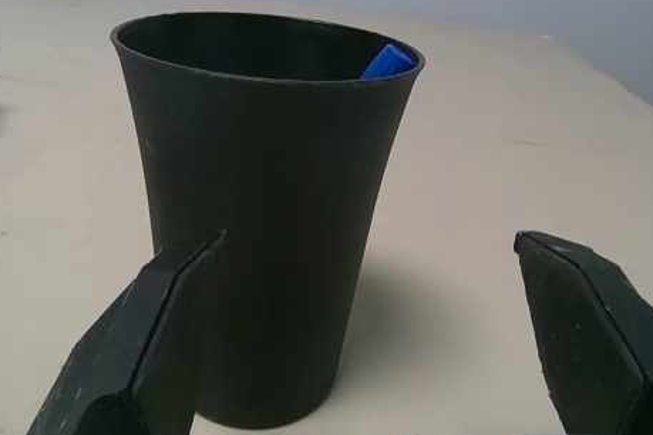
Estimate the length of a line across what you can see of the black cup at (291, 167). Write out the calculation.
Physical size: about 12.1 cm
Edges: (260, 14), (335, 376)
Size in pixels = sqrt((335 - 260)^2 + (376 - 14)^2) = 370 px
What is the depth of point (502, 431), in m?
0.184
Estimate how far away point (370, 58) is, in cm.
17.5
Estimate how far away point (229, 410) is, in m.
0.169
